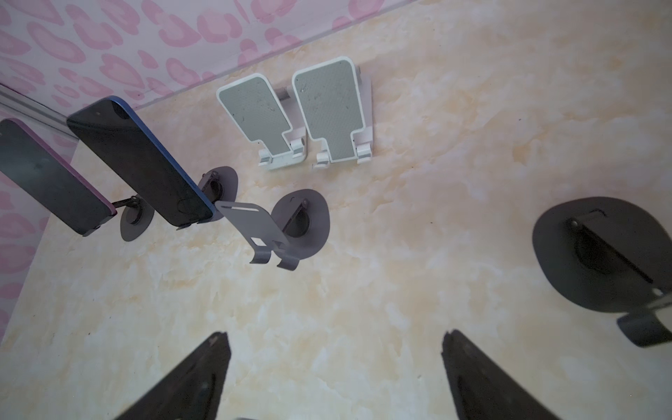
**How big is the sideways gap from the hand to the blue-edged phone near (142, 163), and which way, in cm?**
20.2 centimetres left

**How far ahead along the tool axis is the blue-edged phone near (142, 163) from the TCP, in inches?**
7.4 inches

